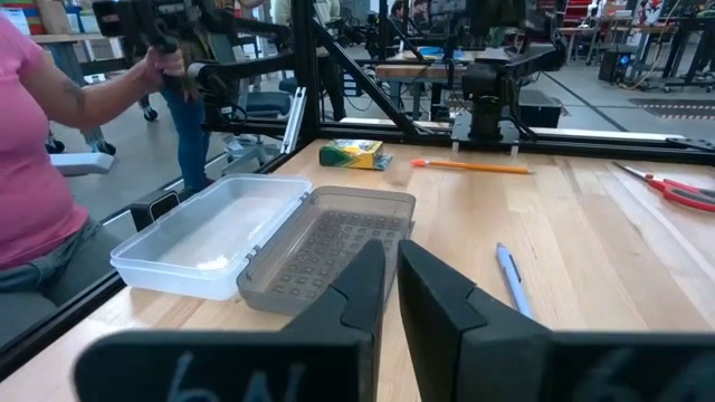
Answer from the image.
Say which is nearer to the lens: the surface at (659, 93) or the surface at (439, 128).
the surface at (439, 128)

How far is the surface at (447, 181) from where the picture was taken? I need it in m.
around 0.571 m

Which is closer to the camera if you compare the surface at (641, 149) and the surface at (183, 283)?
the surface at (183, 283)

